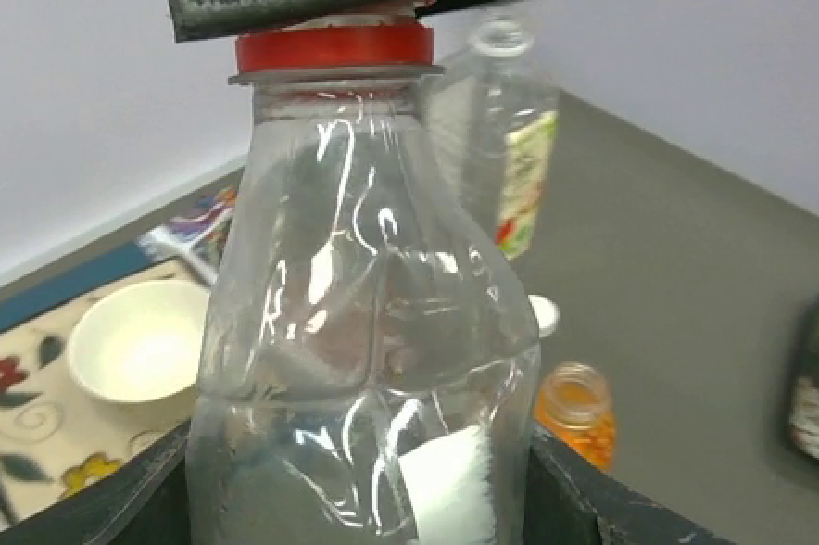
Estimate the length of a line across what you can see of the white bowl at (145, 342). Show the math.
Physical size ≈ 9.4 cm
Edge pixels: (125, 402), (142, 283)
Apparent size = √((142 − 125)² + (402 − 283)²) = 120 px
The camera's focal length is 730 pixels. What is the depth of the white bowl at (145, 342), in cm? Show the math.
Distance = focal length × physical size ÷ apparent size = 730 × 9.4 ÷ 120 = 57.2 cm
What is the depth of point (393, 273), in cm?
10.2
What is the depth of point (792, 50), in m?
0.673
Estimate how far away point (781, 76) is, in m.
0.690
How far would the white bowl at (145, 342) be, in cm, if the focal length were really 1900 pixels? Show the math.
Distance = focal length × physical size ÷ apparent size = 1900 × 9.4 ÷ 120 = 148.8 cm
